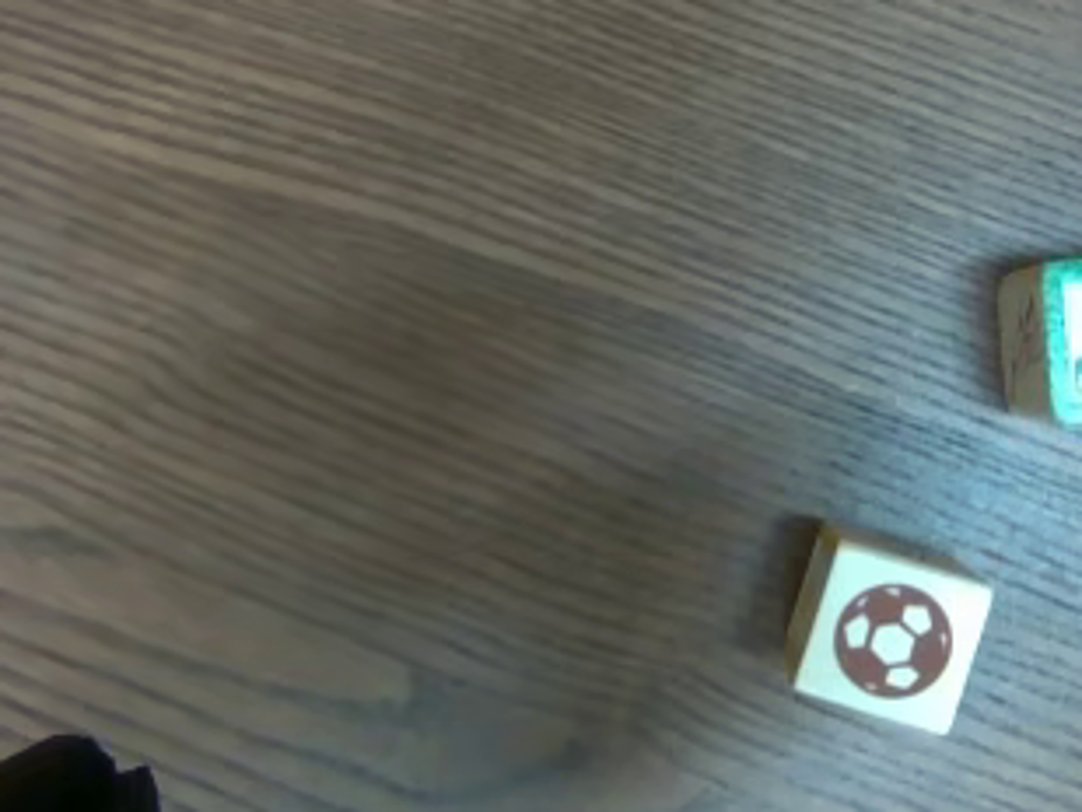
[request] Am I right that the ball-marked cube at column 887, row 628 is wider than 20 millimetres?
a. Yes b. No
[reply] a
[request] Please report the distance between the lens and the ball-marked cube at column 887, row 628.
a. 211 millimetres b. 1493 millimetres c. 405 millimetres d. 777 millimetres
[reply] a
